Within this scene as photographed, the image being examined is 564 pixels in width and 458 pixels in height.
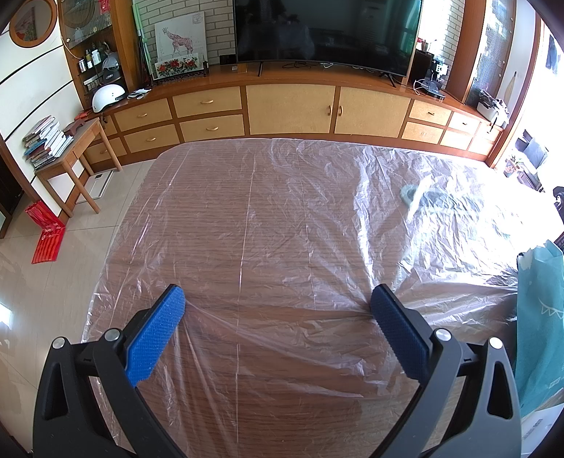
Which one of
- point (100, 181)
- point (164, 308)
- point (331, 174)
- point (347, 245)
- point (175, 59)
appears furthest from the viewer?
point (100, 181)

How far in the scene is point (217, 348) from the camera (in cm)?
9.3

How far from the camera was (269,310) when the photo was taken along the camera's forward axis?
0.106m

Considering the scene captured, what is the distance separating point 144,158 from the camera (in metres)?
1.356

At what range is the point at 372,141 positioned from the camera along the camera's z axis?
4.831 feet

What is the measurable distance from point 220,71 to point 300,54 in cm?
53.6

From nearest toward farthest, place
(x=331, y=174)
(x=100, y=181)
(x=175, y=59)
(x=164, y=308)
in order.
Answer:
(x=164, y=308), (x=331, y=174), (x=175, y=59), (x=100, y=181)

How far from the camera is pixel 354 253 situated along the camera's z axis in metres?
0.125

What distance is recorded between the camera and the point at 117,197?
118.3 cm

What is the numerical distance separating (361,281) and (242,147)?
143 mm

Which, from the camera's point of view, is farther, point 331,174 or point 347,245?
point 331,174

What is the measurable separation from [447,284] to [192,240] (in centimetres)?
16.5

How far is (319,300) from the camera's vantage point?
0.358ft

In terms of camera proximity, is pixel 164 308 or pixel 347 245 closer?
pixel 164 308

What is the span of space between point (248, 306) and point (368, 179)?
12.7cm

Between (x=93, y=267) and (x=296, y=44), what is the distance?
178.8 centimetres

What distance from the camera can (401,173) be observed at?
17.0 centimetres

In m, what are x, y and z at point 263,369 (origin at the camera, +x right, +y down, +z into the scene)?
(-0.008, 0.065, 0.089)

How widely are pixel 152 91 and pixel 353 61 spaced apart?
1345 mm

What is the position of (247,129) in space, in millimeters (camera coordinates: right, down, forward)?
(-220, -644, 1334)

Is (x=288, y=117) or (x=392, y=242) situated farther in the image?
(x=288, y=117)

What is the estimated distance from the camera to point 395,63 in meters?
1.100

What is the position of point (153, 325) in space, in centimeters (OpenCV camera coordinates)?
(-5.2, 3.9, 7.4)
